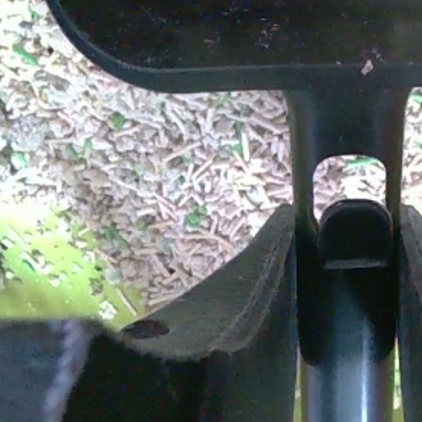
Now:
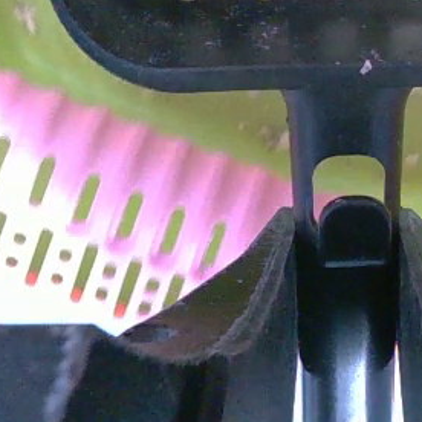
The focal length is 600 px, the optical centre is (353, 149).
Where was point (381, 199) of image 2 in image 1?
moved
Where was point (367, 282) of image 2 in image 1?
moved
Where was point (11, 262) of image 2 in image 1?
out of view
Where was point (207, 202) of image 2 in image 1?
out of view
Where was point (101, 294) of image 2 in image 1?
out of view
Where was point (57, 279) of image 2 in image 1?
out of view
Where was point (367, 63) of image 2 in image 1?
moved
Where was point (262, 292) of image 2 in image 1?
on the gripper
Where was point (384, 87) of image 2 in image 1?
moved
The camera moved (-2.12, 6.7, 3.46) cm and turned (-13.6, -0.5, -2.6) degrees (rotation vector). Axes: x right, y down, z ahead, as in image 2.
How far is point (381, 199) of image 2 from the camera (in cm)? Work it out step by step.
Match in image 1: it moved, so can't triangulate
Depth by eye ≈ 13.0 cm
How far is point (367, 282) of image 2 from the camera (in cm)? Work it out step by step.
Match in image 1: it moved, so can't triangulate
Depth by eye ≈ 13.0 cm
